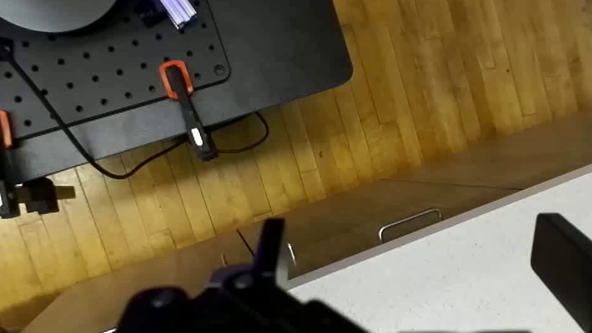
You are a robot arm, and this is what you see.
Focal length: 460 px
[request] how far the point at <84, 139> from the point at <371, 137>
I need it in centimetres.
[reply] 106 centimeters
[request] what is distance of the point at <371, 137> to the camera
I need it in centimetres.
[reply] 146 centimeters
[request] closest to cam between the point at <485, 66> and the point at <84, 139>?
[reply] the point at <84, 139>
